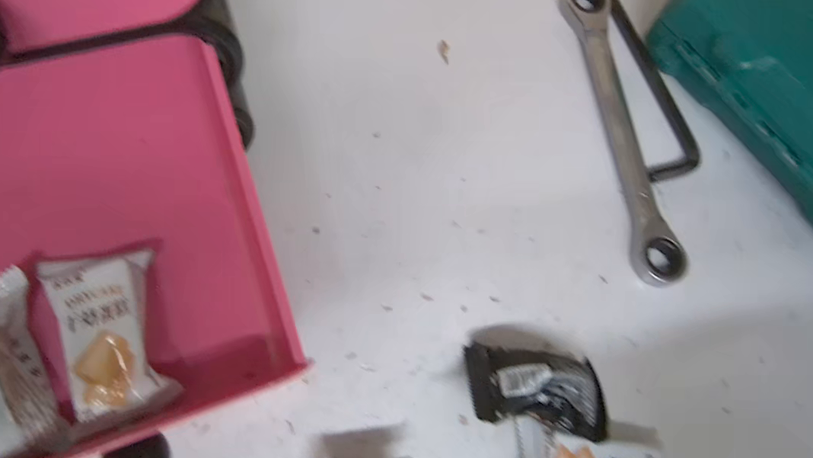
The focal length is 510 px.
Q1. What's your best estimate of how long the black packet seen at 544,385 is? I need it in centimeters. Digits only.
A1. 7.2

